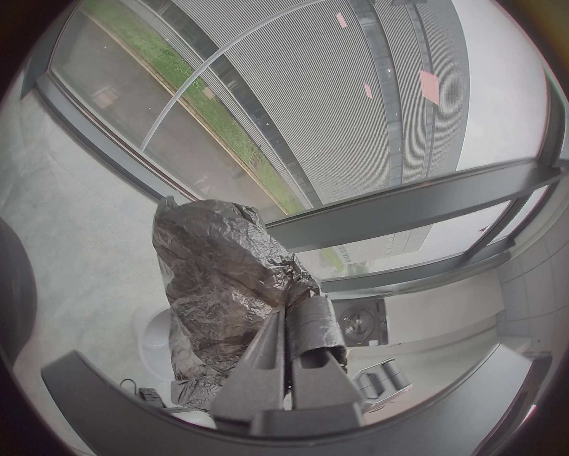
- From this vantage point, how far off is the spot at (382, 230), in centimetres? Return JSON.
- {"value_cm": 51.6}
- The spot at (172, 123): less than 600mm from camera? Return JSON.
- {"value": true}
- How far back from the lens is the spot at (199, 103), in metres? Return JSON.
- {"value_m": 0.300}
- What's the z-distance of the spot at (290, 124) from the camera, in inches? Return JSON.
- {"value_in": 14.2}
